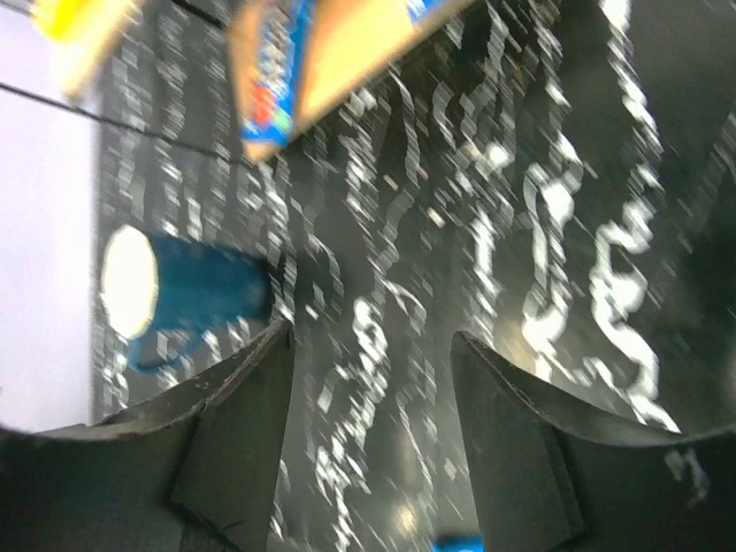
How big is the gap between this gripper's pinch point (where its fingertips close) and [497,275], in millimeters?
153

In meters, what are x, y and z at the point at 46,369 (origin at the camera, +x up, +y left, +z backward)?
(-0.132, 0.484, -0.661)

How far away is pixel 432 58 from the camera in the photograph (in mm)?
314

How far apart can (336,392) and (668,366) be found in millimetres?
227

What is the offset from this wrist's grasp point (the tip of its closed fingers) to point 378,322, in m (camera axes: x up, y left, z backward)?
(-0.011, -0.006, -0.185)

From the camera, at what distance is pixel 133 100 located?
620 millimetres

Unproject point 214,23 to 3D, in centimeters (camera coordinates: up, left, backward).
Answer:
(24.9, 15.3, -43.2)

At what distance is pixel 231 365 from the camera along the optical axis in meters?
0.10

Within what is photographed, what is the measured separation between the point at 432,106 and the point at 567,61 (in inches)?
3.55

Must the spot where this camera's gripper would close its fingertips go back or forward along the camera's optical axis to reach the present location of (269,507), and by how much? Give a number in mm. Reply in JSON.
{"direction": "back", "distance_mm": 33}

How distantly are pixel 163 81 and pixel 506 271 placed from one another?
0.52 metres

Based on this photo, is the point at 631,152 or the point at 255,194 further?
the point at 255,194

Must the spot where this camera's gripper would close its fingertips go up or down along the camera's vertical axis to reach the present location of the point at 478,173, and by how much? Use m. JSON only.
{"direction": "up", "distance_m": 0.089}

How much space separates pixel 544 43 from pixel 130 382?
594 millimetres

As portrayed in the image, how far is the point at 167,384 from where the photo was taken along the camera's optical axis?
524mm

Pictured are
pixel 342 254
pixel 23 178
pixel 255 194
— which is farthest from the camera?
pixel 23 178

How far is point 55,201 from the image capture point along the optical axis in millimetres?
686

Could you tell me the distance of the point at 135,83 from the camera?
2.035 feet

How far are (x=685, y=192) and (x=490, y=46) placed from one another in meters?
0.15

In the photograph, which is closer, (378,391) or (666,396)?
(666,396)

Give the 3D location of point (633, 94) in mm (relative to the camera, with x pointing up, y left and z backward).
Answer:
(98, -137, -235)

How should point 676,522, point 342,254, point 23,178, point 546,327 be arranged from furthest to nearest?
point 23,178, point 342,254, point 546,327, point 676,522

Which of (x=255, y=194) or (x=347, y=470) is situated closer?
(x=347, y=470)

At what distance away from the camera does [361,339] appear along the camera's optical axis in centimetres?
34.4

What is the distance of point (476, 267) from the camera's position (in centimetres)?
28.7

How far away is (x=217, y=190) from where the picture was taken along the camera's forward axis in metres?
0.48

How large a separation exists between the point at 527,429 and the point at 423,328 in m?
0.24
